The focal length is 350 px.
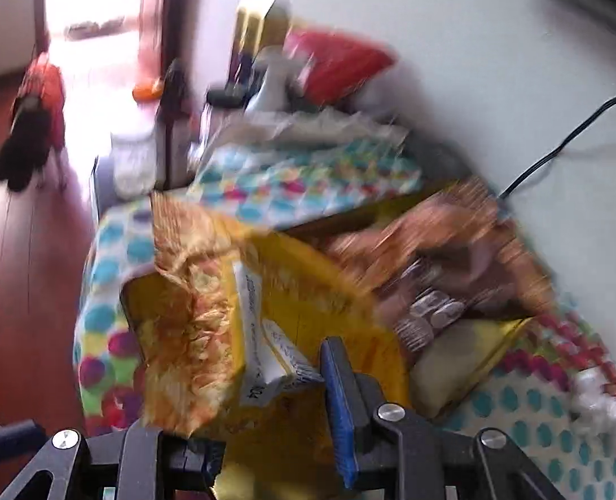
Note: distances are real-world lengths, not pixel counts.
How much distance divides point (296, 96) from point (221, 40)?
96.5cm

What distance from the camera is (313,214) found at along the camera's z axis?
0.33m

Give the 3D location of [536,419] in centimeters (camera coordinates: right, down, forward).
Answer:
(20.4, 14.5, 22.9)

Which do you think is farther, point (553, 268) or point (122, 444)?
point (553, 268)

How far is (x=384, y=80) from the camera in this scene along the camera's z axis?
572 mm

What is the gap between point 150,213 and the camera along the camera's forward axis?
0.28 meters

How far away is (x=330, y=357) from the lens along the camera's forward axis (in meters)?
0.10

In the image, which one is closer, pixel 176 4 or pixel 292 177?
pixel 292 177

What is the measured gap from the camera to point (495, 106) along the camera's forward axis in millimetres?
410

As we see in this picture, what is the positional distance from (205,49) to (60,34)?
2.31 m

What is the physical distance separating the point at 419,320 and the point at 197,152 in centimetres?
50.7

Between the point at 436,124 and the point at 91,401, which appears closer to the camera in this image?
the point at 91,401

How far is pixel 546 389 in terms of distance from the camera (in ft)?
0.83

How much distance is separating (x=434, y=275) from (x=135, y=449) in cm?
14.3

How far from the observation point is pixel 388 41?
0.54 meters

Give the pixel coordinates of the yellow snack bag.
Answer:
(213, 323)

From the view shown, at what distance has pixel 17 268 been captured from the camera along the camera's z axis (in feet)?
2.63

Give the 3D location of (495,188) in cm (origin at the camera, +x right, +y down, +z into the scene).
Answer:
(27.3, -9.0, 44.8)
